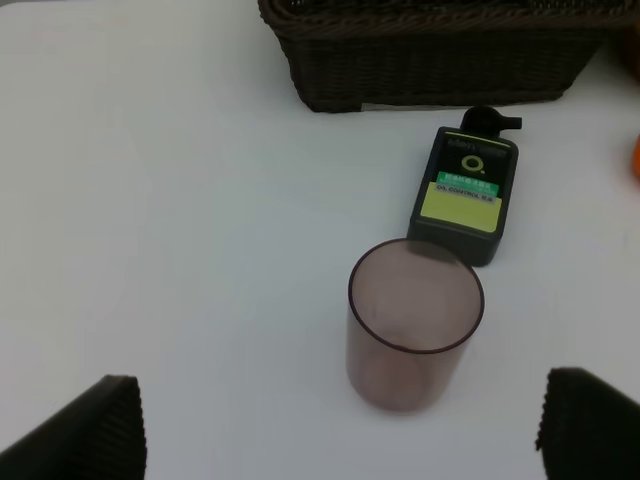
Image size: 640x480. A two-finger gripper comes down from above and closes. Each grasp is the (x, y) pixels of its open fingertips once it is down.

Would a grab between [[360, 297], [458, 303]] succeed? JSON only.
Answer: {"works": false, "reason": "too_narrow"}

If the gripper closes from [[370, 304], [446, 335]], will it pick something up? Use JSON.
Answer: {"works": false, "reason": "too_narrow"}

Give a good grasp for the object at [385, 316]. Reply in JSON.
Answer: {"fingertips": [[329, 295], [492, 342]]}

